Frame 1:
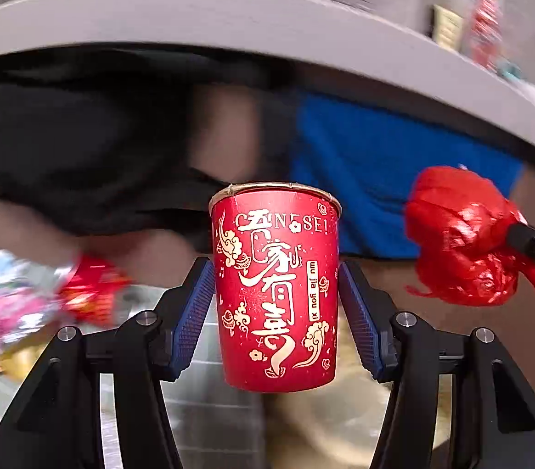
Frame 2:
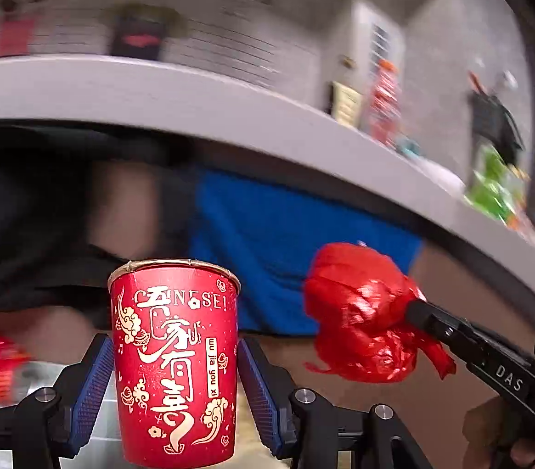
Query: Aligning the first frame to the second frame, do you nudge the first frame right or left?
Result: left
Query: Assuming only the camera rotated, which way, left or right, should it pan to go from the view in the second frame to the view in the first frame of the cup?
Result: left
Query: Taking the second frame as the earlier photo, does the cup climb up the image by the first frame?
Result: yes
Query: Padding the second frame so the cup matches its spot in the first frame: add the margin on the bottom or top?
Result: bottom
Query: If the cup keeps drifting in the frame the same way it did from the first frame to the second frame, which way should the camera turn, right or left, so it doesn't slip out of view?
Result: left
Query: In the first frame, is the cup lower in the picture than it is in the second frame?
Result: no
